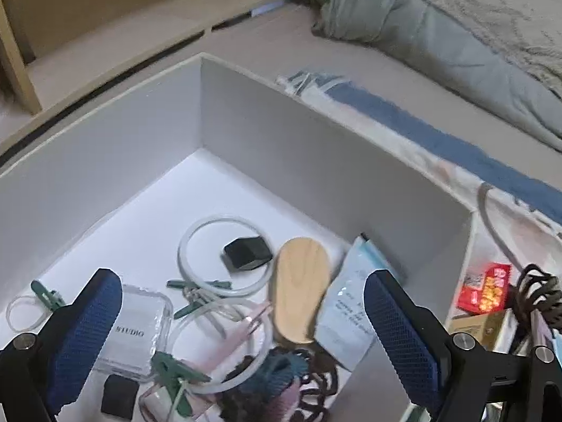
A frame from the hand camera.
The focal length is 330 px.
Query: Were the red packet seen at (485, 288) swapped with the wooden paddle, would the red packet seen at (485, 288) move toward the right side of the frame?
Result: no
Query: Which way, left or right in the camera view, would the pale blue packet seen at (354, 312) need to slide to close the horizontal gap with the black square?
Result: left
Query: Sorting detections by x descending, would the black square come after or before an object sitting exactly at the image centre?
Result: after
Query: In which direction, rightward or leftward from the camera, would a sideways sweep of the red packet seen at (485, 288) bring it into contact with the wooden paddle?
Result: leftward
